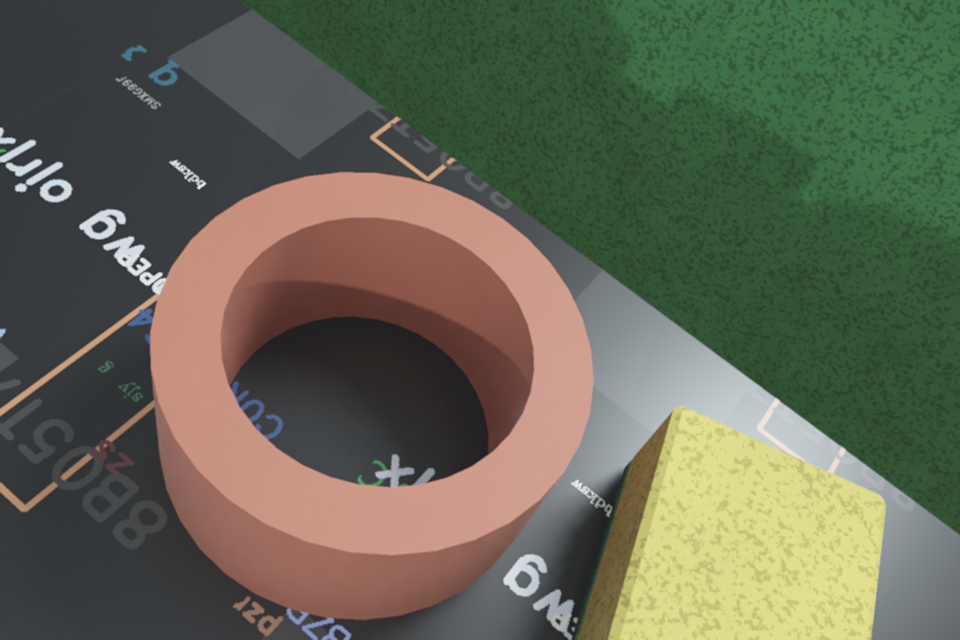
depth reading for pixel x=640, y=594 (inches) = 8.6
farthest of pixel x=834, y=525 and pixel x=153, y=286 = pixel x=153, y=286
line length pixel x=360, y=211 to pixel x=640, y=594 (inches) = 4.7
